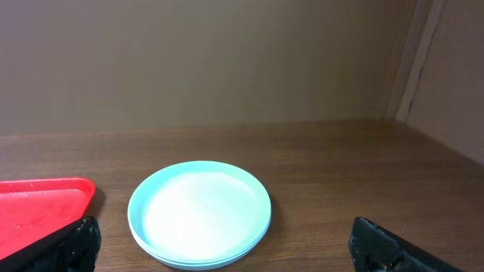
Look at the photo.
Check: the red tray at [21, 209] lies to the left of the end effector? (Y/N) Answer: Y.
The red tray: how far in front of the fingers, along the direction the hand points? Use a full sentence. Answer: Along the tool axis, the red tray sits beyond the tool tip by 212mm.
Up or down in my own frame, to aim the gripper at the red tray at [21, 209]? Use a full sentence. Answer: For pointing at the red tray at [21, 209], the required vertical shift in the end effector's frame is down.
